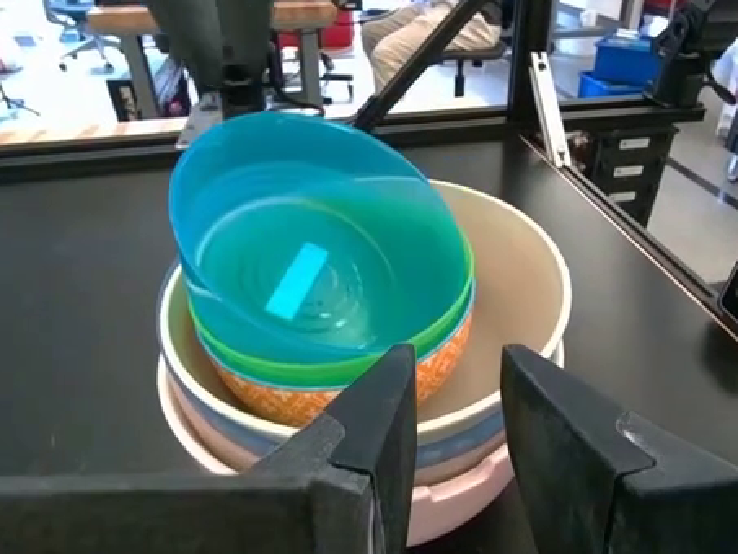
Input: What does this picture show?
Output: A stack of nested, differently coloured bowls sits on a dark tabletop in front of a black gripper, with a busy room in the background.
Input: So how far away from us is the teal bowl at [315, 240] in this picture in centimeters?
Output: 25.4
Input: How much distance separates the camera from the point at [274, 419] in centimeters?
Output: 19.4
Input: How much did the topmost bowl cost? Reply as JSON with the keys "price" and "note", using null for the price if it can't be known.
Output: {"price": null, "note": "The photo doesn't show what the bowl cost, so I can't tell."}
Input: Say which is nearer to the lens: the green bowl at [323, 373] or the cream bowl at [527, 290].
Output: green bowl
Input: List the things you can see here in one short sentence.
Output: There are stacked bowls, a dark table, black gripper fingers, a black frame, chairs, a seated person, drawers and blue bins.
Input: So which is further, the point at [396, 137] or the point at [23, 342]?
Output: point at [396, 137]
